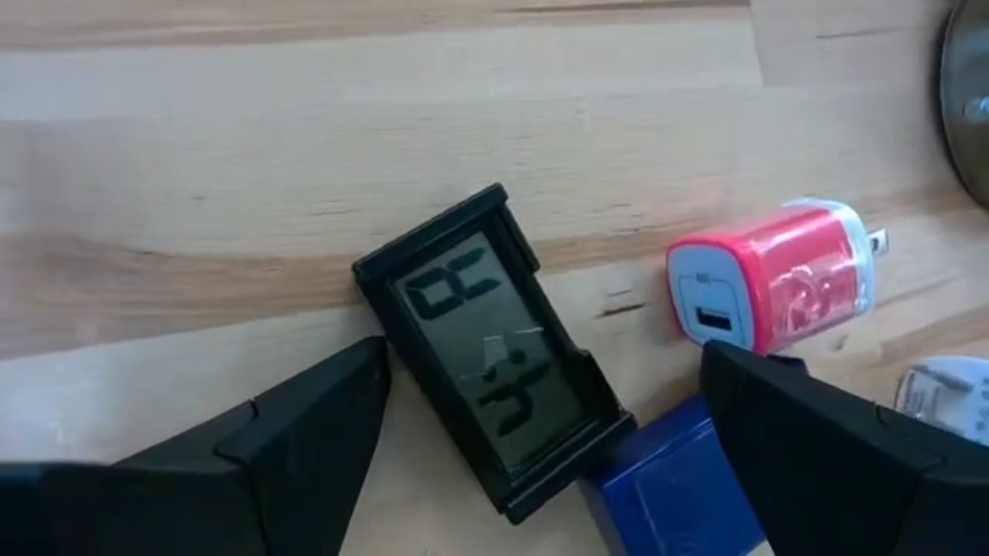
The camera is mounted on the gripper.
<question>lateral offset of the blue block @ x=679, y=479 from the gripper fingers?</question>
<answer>1.1 in to the right</answer>
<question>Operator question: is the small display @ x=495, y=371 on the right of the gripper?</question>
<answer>No</answer>
